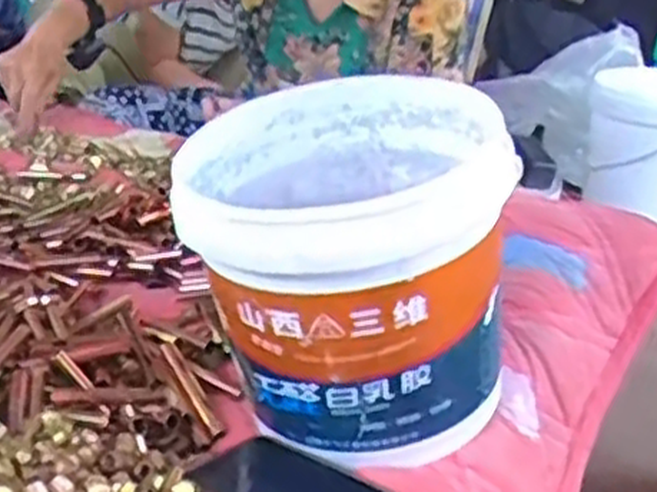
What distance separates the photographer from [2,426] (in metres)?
0.529

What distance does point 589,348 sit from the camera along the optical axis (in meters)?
0.815

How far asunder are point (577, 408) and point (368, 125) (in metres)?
0.298

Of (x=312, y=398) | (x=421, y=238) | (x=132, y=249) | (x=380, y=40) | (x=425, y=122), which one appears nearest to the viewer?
(x=421, y=238)

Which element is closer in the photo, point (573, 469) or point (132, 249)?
point (573, 469)

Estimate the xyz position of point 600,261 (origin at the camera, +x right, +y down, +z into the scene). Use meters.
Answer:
(0.275, 0.015, 0.914)

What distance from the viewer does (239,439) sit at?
0.633 metres

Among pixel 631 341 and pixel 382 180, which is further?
pixel 631 341

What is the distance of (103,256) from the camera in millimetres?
825

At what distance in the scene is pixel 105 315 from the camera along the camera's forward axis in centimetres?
70.6

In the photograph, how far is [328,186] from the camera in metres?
0.700

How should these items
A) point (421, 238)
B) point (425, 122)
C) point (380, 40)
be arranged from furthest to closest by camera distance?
point (380, 40) → point (425, 122) → point (421, 238)

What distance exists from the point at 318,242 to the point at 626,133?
1842mm

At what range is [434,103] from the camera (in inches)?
25.59

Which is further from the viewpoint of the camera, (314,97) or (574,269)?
(574,269)

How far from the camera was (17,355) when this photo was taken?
61.1cm

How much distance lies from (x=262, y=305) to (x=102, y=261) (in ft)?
1.116

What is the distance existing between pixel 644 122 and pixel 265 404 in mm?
1755

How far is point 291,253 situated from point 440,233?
0.085 metres

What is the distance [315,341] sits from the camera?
1.733ft

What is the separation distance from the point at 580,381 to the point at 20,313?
46.6 centimetres

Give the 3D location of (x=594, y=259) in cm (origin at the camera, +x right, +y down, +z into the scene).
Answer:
(27.0, 1.4, 91.5)

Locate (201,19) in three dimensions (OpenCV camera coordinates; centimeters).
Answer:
(-32.5, -57.9, 228.8)
